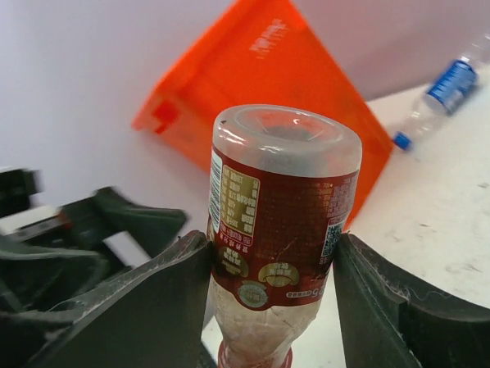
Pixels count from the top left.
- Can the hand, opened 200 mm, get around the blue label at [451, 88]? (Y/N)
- Y.
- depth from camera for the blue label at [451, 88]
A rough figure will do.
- Roughly 598 mm.
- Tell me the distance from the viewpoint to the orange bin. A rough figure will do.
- Roughly 521 mm.
